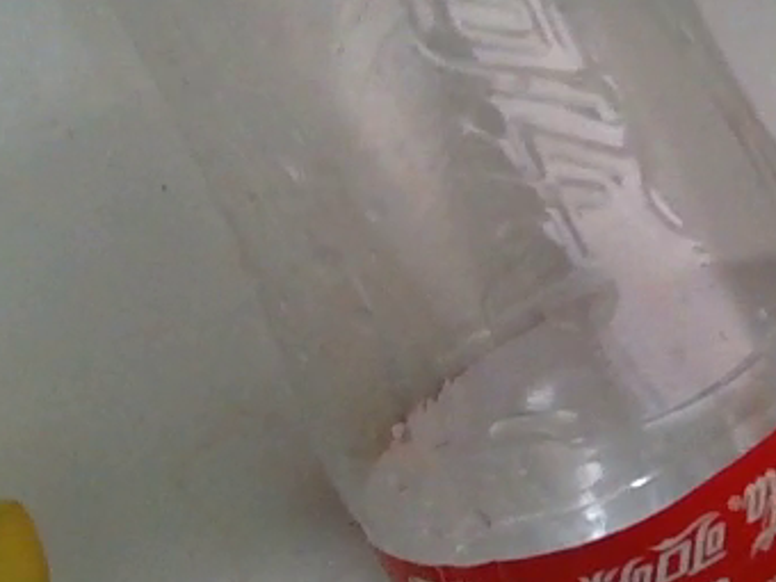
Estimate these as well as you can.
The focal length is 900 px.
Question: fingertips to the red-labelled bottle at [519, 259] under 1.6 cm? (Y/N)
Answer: N.

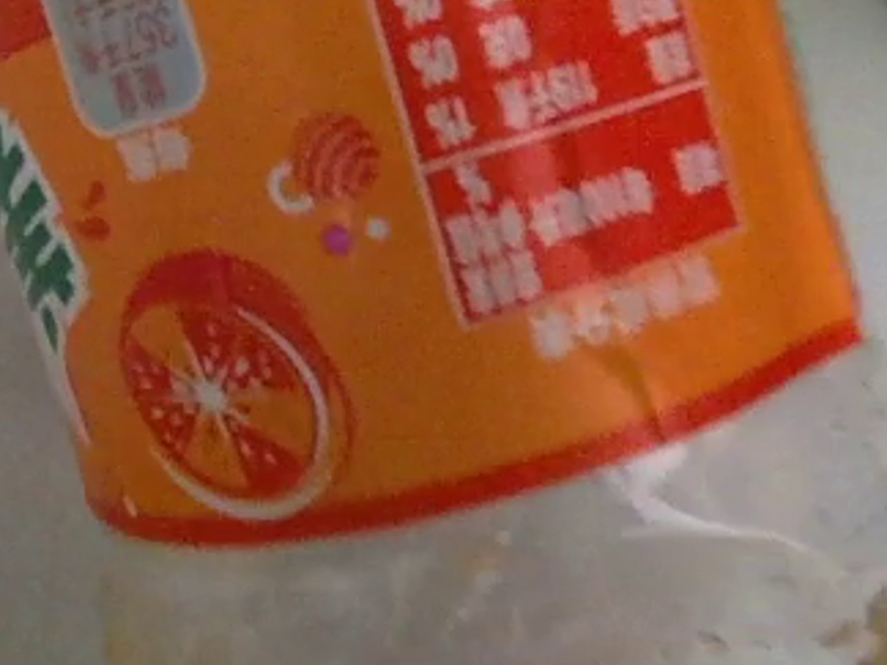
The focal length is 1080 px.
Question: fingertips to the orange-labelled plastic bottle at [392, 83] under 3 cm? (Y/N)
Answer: N.

